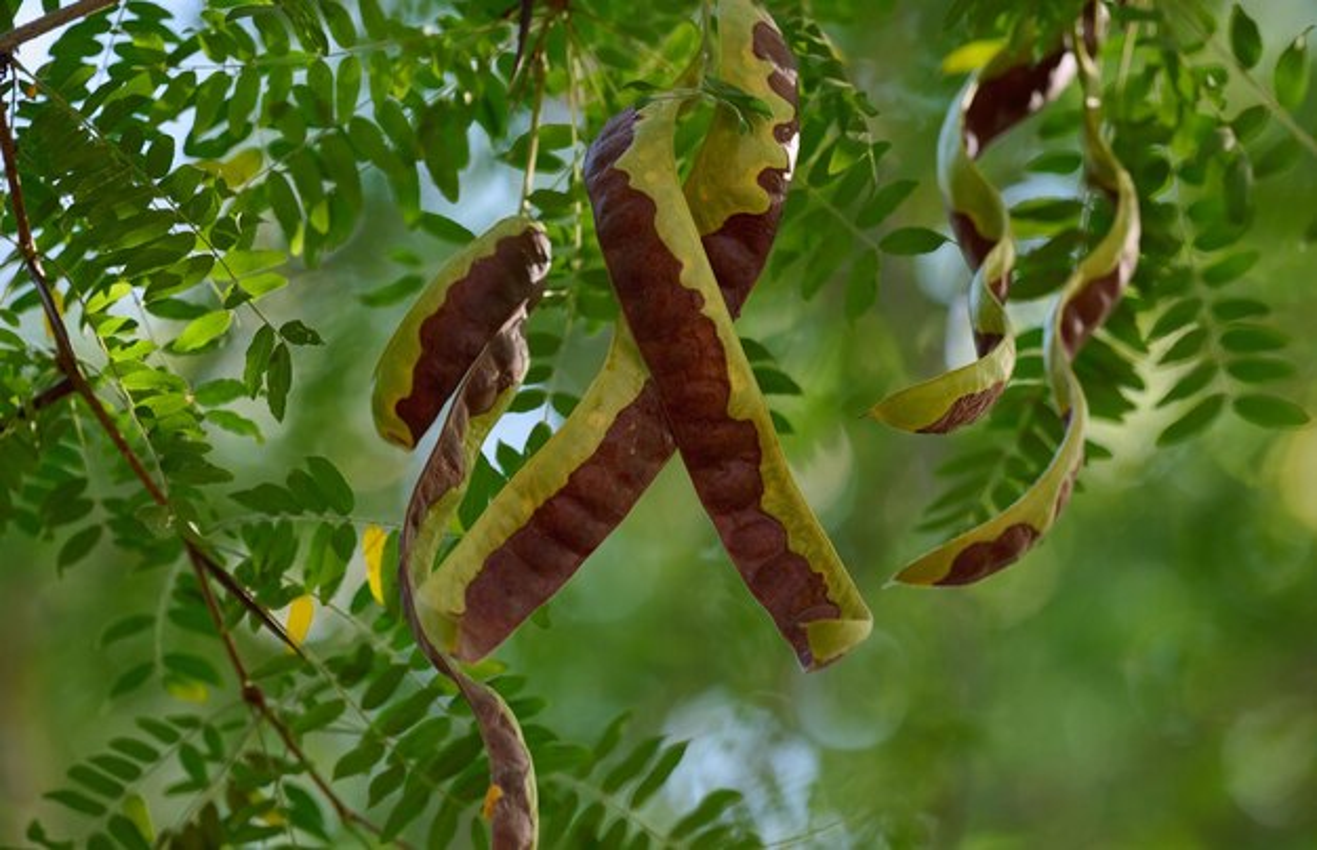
**Question:** Let's figure out how wide the twisted seed pod at pixel (712, 388) is.
a) 14 mm
b) 28 mm
**Answer:** b

**Question:** Before I go further, how long is the yellowing leaf at pixel (375, 558)?
a) 49 mm
b) 31 mm
**Answer:** b

